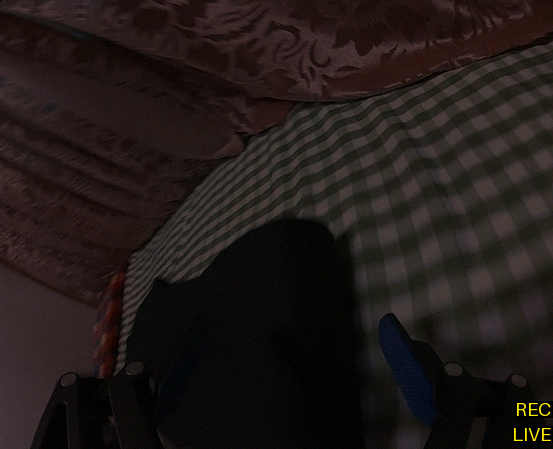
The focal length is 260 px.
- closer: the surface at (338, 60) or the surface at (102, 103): The surface at (338, 60).
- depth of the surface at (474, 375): 3 in.
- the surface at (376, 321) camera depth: 6 in.
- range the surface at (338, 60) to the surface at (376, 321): 11 in.
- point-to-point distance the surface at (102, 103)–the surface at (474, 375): 21 in.
